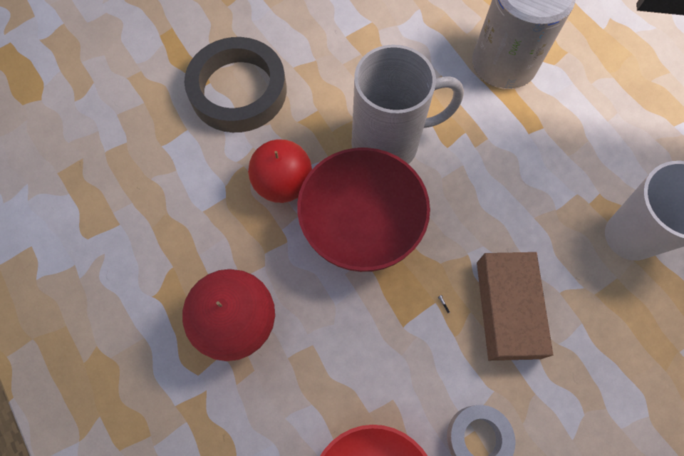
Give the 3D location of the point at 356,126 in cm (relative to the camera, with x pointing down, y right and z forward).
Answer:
(-9.7, 1.4, 50.5)

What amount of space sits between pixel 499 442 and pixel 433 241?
19.1 centimetres

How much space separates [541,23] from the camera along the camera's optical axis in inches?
19.22

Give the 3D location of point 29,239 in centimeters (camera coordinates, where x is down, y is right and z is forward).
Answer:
(1.1, -31.1, 52.6)

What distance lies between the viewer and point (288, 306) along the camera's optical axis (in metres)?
0.503

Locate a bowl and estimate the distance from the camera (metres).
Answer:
(363, 209), 0.534 metres

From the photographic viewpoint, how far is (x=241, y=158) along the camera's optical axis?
0.558 metres

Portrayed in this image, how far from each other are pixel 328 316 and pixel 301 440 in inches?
4.38

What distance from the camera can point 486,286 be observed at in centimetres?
48.6

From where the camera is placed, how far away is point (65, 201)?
540 millimetres

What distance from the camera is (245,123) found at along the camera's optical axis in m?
0.554

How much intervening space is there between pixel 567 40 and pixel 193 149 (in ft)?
1.452

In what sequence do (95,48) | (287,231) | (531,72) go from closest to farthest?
(287,231)
(531,72)
(95,48)

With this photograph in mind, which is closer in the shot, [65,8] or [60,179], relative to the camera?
[60,179]

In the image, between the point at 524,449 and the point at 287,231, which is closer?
the point at 524,449

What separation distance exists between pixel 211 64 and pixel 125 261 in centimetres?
23.4

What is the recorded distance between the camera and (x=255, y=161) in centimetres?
50.0

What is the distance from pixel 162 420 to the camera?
0.467 metres

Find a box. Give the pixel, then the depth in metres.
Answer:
[514,306], 0.471 metres
